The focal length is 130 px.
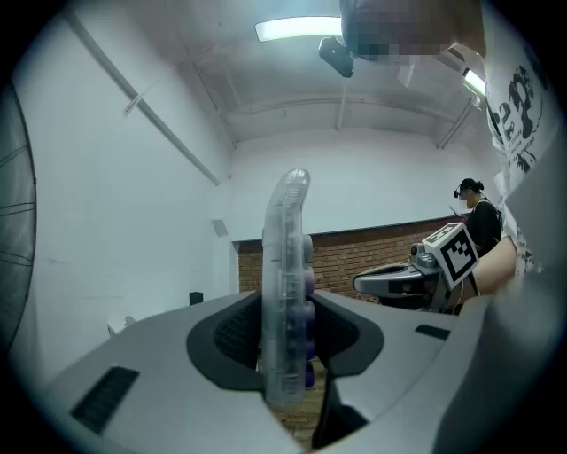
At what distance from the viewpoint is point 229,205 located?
5.808 ft

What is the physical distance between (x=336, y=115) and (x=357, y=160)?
0.916 meters

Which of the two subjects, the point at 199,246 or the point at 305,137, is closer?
the point at 199,246

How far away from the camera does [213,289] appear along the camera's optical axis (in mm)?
1437

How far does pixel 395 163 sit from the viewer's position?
5.852 feet

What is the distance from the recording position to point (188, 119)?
1050 millimetres

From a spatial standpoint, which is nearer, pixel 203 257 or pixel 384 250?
pixel 203 257

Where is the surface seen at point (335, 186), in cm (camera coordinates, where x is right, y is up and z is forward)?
(71.8, 55.3, 177.8)

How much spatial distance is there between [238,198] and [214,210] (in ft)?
1.310

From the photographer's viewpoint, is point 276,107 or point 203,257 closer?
point 203,257

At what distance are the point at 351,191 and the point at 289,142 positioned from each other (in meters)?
1.338

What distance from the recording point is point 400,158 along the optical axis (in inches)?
71.12

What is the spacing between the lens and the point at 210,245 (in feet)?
4.996

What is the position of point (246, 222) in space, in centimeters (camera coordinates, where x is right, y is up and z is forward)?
(-50.4, 5.0, 175.5)

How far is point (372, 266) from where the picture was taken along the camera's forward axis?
5.241 feet

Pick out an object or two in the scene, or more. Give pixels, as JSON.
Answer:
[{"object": "calculator", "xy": [285, 284]}, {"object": "ceiling strip light", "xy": [297, 29]}]

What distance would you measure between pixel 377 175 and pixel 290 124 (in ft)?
5.567

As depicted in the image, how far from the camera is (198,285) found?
121.1 cm
